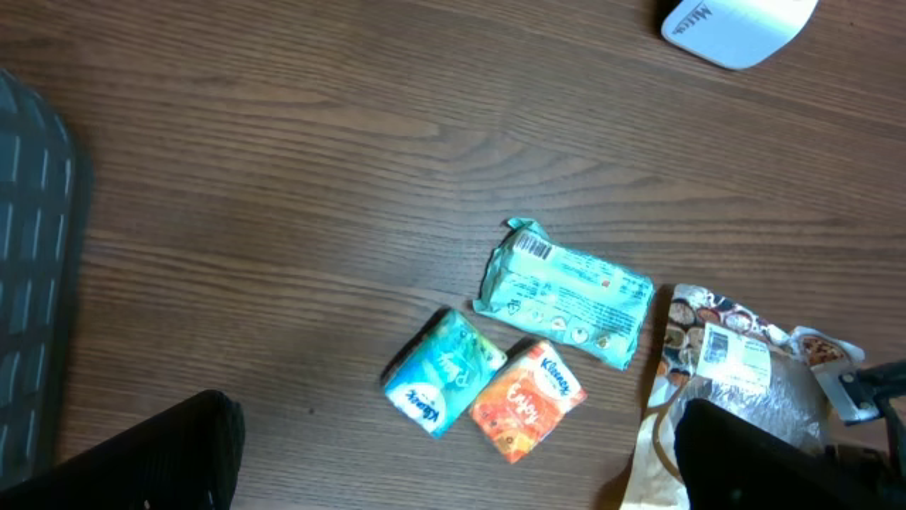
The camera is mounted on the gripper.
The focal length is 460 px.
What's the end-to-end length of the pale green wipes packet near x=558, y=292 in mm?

120

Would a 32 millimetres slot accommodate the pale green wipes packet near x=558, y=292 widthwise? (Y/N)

N

